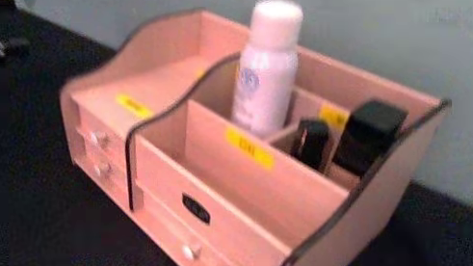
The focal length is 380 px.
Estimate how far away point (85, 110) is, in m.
0.370
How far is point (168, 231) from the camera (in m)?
0.344
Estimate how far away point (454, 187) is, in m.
0.411
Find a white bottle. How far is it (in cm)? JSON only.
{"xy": [269, 60], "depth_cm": 27.2}
